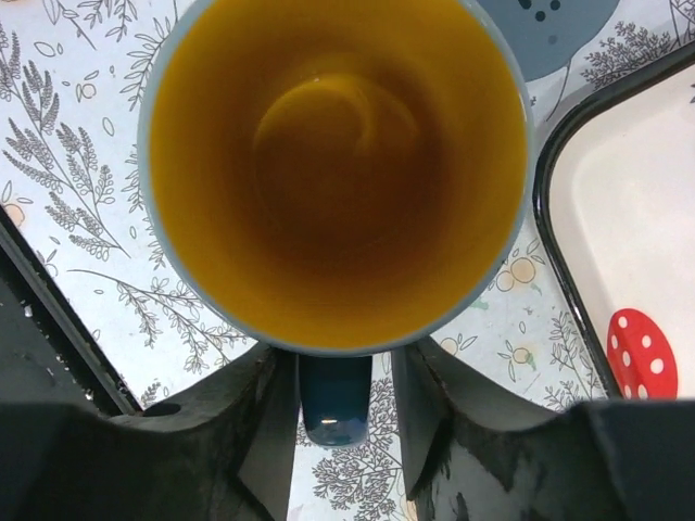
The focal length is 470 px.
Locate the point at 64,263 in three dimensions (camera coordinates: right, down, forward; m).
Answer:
(-0.132, 0.001, 0.217)

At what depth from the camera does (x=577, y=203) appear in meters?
0.212

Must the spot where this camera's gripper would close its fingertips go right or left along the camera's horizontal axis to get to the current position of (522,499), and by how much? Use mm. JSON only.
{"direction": "right", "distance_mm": 17}

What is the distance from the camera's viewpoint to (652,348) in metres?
0.227

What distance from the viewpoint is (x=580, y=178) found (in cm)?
21.0

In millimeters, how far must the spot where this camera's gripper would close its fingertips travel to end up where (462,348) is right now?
100

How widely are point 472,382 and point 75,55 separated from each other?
0.211 meters

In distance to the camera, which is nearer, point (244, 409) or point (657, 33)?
point (244, 409)

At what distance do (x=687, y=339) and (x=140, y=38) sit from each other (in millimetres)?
289

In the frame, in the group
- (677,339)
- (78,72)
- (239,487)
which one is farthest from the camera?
(677,339)

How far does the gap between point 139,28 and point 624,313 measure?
0.836ft

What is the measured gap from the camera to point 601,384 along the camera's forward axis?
9.21 inches

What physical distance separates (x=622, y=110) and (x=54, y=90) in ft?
0.814

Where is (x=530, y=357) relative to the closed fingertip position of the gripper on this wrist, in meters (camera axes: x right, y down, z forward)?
(0.091, 0.028, 0.081)

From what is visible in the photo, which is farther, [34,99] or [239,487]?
[34,99]

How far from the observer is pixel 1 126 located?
20.6 centimetres

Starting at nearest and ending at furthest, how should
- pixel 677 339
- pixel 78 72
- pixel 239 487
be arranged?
1. pixel 239 487
2. pixel 78 72
3. pixel 677 339

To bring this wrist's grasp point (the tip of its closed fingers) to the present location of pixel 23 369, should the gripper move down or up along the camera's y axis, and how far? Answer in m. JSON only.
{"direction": "down", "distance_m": 0.033}

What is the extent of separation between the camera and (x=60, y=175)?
0.210m

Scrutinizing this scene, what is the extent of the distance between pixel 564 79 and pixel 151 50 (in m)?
0.180

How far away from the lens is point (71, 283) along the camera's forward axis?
0.720 ft

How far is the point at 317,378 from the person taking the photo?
123 mm

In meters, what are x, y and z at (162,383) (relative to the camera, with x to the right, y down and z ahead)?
(-0.091, 0.061, 0.230)

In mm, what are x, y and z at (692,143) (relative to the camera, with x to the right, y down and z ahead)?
(155, -52, 208)

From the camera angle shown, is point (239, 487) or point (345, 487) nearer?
point (239, 487)

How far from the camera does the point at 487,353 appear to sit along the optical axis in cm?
23.0

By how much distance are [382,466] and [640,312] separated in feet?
0.486
